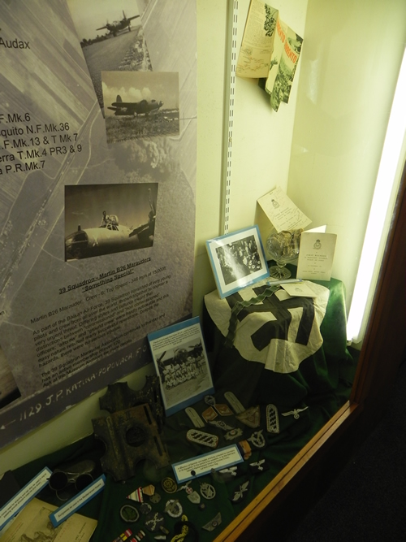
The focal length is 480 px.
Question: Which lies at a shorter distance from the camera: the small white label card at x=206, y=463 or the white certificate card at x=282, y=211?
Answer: small white label card

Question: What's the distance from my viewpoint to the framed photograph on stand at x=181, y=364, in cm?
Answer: 153.5

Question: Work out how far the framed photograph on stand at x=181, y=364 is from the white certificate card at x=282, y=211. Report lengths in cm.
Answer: 63.1

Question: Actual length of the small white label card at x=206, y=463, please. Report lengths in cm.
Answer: 19.2

